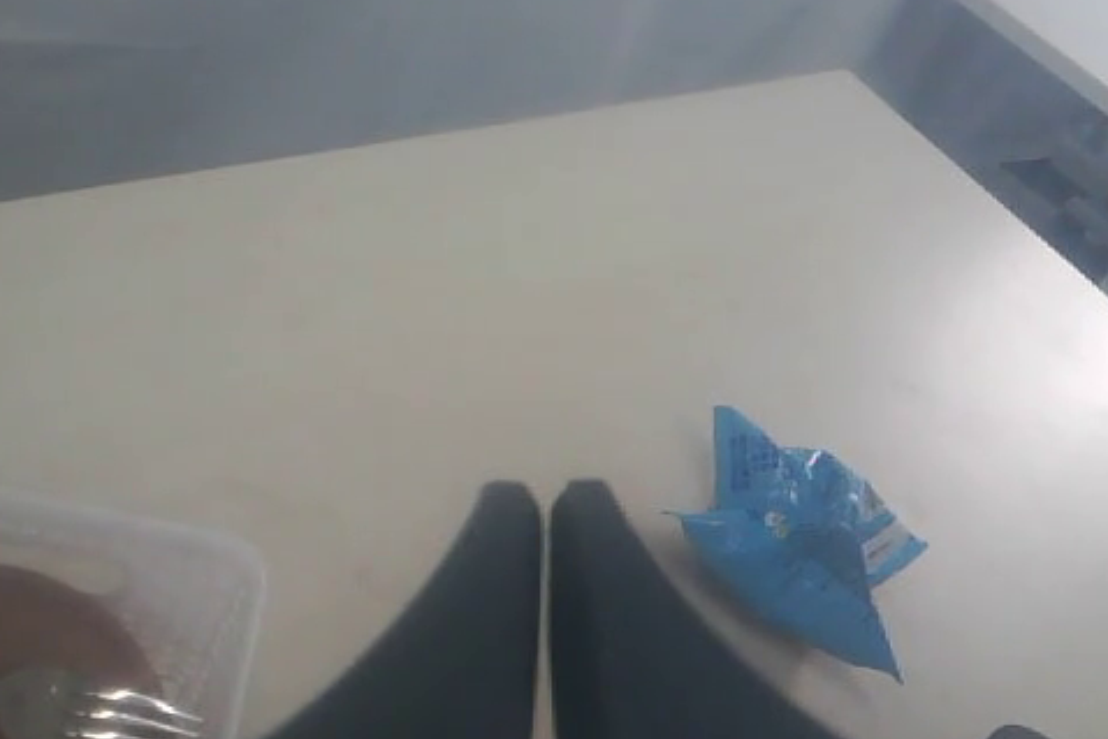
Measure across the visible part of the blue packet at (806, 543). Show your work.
True size ≈ 8.4 cm
Endpoints: (769, 619), (846, 466)
Size in pixels = √((846 − 769)² + (619 − 466)²) = 171 px
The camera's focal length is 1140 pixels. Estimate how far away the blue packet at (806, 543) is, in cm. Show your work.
Depth = focal length × true size / size in pixels = 1140 × 8.4 / 171 = 56.0 cm
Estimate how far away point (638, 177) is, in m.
0.799
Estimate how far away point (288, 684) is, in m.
0.456
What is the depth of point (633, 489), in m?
0.590
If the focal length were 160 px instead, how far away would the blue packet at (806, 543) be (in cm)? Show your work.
Depth = focal length × true size / size in pixels = 160 × 8.4 / 171 = 7.9 cm
